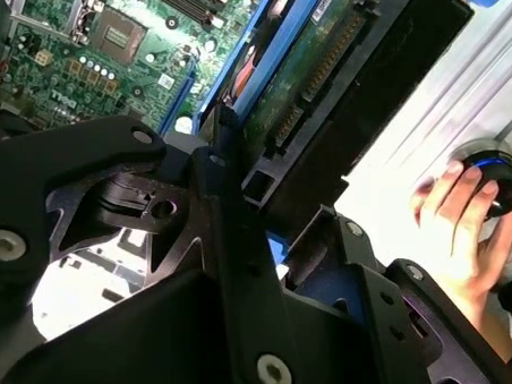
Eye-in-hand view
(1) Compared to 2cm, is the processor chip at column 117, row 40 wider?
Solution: yes
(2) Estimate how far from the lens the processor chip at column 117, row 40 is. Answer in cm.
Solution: 41.5cm
